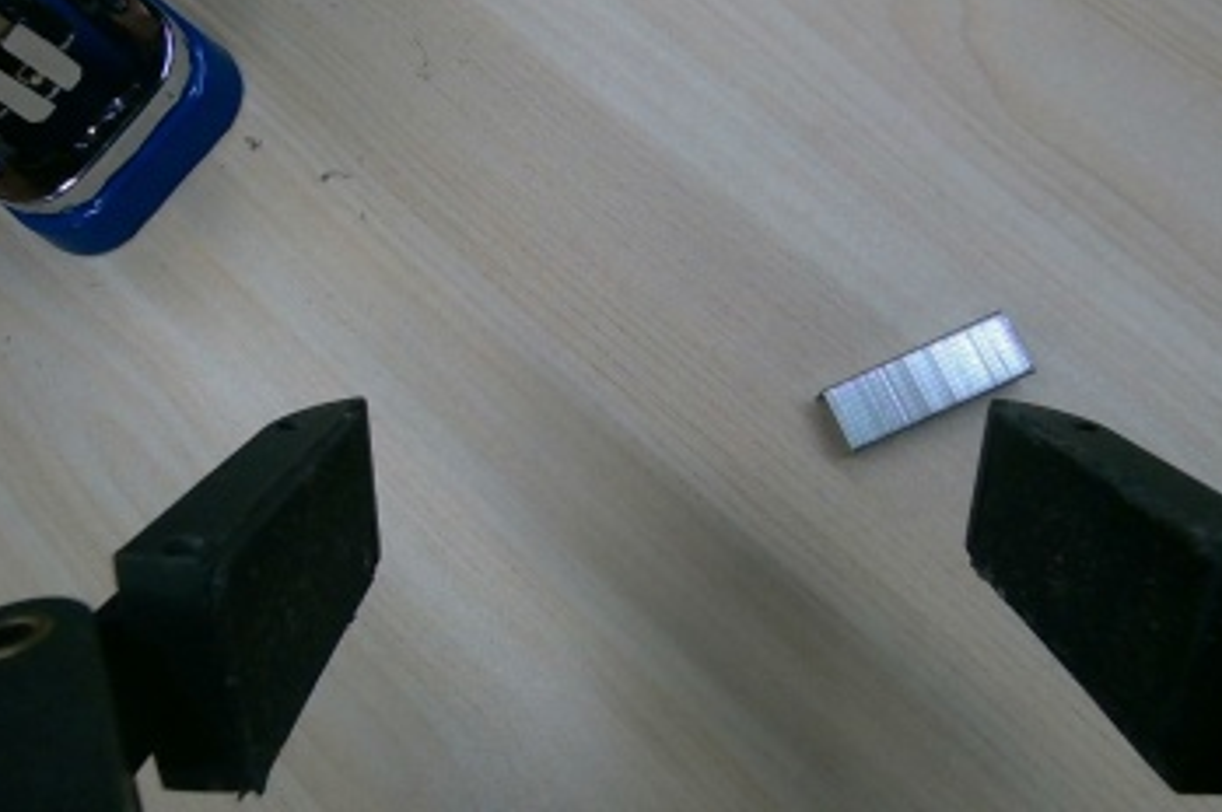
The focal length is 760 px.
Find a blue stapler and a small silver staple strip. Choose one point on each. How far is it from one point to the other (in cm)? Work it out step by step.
Blue stapler: at (50, 82), depth ≈ 14.5 cm
Small silver staple strip: at (971, 362), depth ≈ 13.6 cm
Offset across the image ≈ 18.1 cm
Depth offset = 14.5 - 13.6 = 0.9 cm
Total distance = √(offset across the image² + depth offset²) = √(18.1² + 0.9²) = 18.1 cm
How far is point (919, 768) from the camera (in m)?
0.132
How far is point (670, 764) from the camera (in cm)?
13.7
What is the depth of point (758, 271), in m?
0.151
